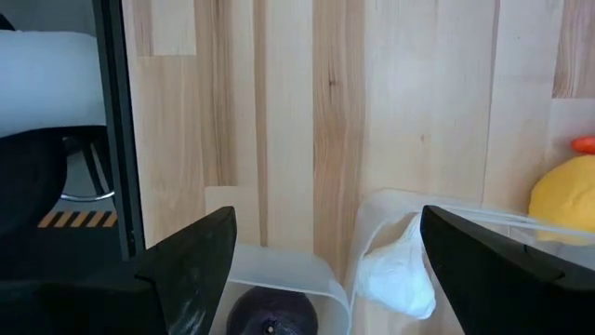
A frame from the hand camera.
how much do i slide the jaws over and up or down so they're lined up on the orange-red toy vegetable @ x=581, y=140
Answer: right by 190mm, up by 0mm
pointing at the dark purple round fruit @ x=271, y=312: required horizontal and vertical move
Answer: left by 31mm, down by 111mm
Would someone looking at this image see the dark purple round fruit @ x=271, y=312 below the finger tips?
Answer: yes
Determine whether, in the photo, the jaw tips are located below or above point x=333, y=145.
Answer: below
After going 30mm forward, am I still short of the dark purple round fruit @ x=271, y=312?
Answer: yes
